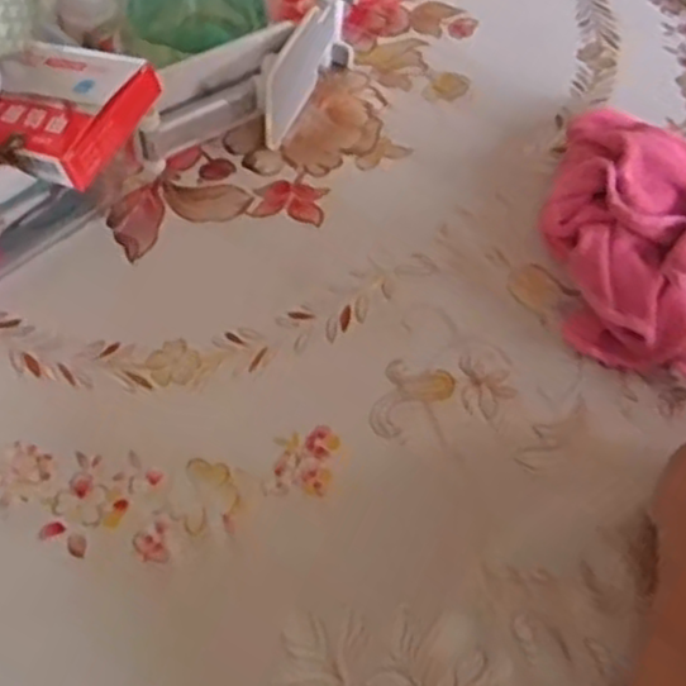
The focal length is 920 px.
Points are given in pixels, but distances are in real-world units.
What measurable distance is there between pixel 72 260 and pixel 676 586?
32.6cm

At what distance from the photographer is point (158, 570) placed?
0.413m

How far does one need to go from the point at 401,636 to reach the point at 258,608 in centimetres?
6.1

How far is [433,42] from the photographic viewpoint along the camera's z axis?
1.937 ft

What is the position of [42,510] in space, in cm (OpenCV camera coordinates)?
(-13.5, 7.4, 42.2)

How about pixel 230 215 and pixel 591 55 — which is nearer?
pixel 230 215

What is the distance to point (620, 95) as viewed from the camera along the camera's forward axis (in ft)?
1.878

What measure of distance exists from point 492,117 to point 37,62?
0.273 m

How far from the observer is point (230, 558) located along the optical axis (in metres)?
0.419

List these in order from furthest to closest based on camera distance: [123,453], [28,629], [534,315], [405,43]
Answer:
1. [405,43]
2. [534,315]
3. [123,453]
4. [28,629]

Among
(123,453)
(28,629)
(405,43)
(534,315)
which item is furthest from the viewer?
(405,43)

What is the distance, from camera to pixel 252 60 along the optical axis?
0.500m

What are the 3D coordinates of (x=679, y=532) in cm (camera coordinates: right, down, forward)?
(13.4, 7.4, 38.7)

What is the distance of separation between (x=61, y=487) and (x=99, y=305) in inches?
3.81

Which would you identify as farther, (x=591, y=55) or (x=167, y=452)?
(x=591, y=55)

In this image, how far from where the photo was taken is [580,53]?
1.954ft

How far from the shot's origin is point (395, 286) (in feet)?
1.617

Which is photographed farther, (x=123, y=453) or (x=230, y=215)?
(x=230, y=215)

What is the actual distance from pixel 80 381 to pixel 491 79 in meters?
0.318

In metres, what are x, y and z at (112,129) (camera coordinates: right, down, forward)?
(-0.109, -0.101, 0.423)

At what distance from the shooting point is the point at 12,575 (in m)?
0.406

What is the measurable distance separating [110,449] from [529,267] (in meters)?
0.240

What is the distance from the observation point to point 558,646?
1.338 ft
